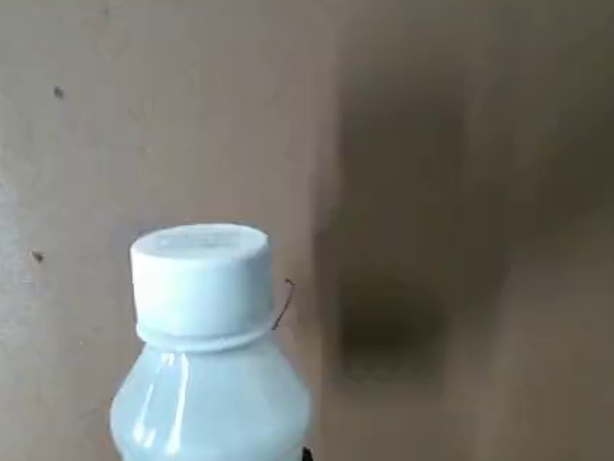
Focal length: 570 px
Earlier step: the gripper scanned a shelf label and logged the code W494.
Which is nearer to us in this shot, point 443,434 or point 172,130? Answer in a sentence.
Answer: Between point 443,434 and point 172,130, the one that comes first in depth is point 172,130.
What depth would a depth sensor at the camera report for point 239,365 (inches)? Round it. Answer in a sentence.
Answer: From where the picture was taken, point 239,365 is about 4 inches away.
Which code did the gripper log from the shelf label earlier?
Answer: The gripper logged the code W494.
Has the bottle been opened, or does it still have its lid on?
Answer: Lid on
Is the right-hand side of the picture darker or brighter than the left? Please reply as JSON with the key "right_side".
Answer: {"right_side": "darker"}
depth check: point 575,310 vs point 475,71, which is farther
Answer in a sentence.
Answer: Between point 575,310 and point 475,71, the object deeper in the scene is point 575,310.
Is the point seen at 208,403 nearer to the camera than point 0,176, or the other way round? Answer in a sentence.
Answer: In the depth comparison of point 0,176 and the point seen at 208,403, the closer one is the point seen at 208,403.
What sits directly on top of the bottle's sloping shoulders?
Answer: A white cap
